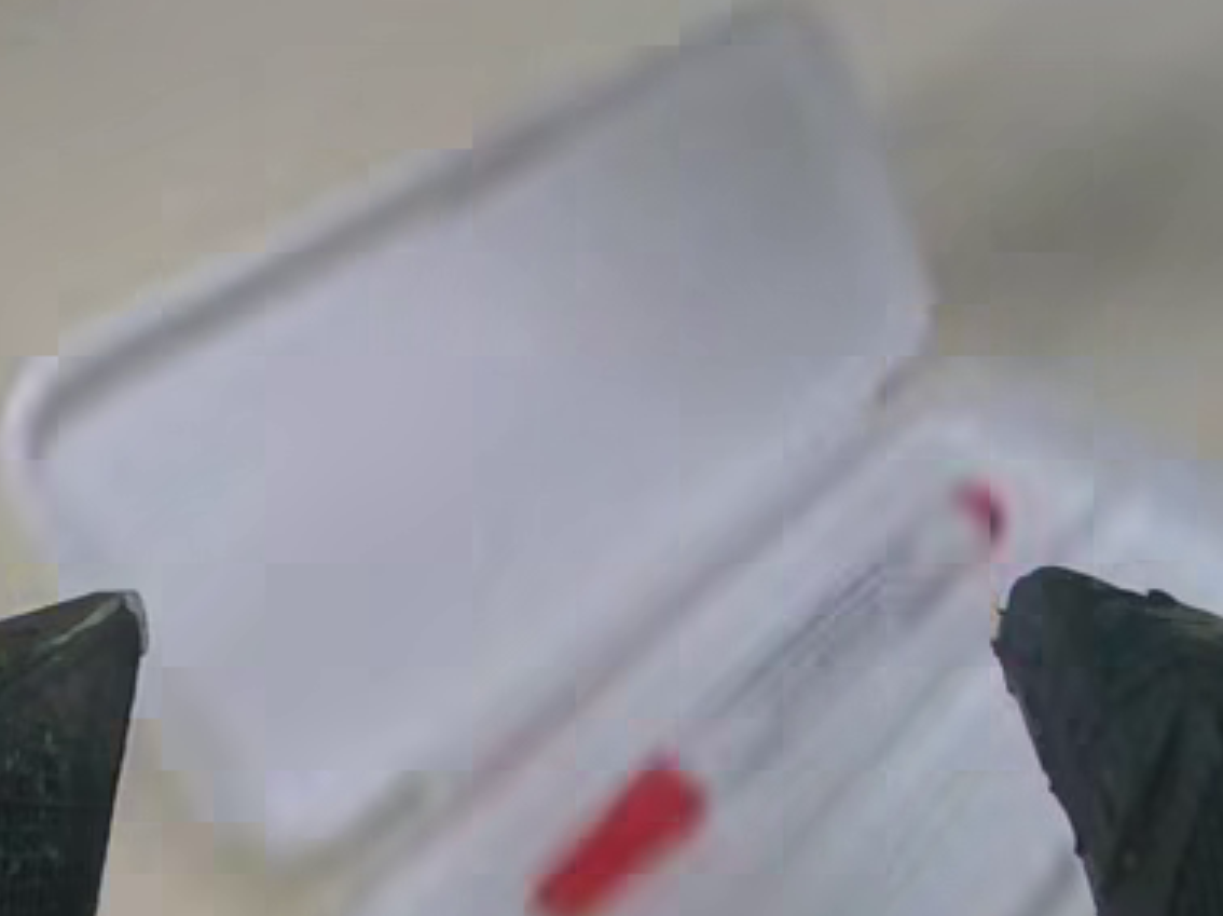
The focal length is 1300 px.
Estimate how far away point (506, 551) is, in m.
0.23
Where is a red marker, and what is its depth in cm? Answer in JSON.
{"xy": [742, 736], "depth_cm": 23.8}
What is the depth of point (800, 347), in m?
0.28
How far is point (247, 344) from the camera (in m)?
0.20
